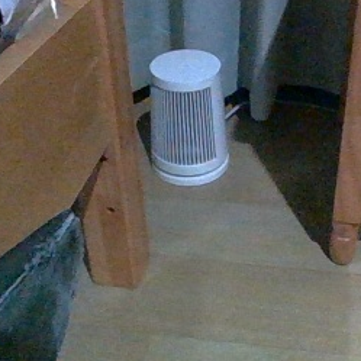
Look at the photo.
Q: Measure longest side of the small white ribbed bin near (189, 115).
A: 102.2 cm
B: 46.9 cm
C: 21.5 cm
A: C
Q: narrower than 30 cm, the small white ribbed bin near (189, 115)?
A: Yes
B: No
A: A
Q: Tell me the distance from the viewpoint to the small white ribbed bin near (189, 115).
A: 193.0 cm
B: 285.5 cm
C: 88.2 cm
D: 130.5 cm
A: C
